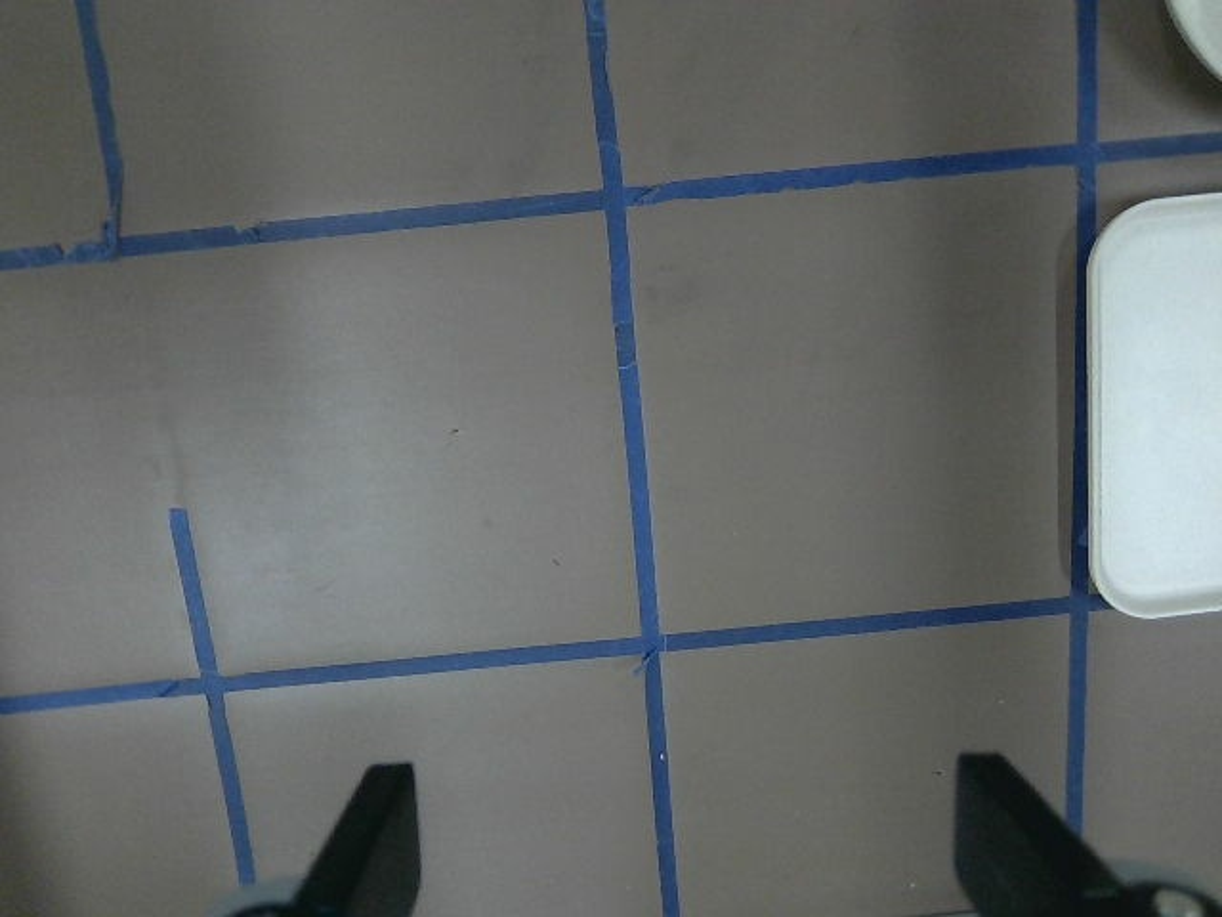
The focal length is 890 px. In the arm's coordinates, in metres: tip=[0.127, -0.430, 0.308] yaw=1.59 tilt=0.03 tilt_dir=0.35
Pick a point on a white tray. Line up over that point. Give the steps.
White tray: pixel (1156, 262)
Going straight down, the gripper lands at: (632, 483)
Error right in the picture ≈ 0.270 m
Error up in the picture ≈ 0.108 m
Picture right, in the arm's axes = (cos(yaw), sin(yaw)) = (cos(1.59), sin(1.59)) = (-0.019, 1.000)
Picture up, in the arm's axes = (-sin(yaw), cos(yaw)) = (-1.000, -0.019)
Move = error right · picture right + error up · picture up = 0.270 · (-0.019, 1.000) + 0.108 · (-1.000, -0.019) = (-0.113, 0.268) m
Target = tip + move = (0.127, -0.430) + (-0.113, 0.268) = (0.014, -0.162) m
Distance to move = √((-0.113)² + 0.268²) = 0.291 m
Lined up before the move (within 0.02 m)? 0.291 ≥ 0.02, so no
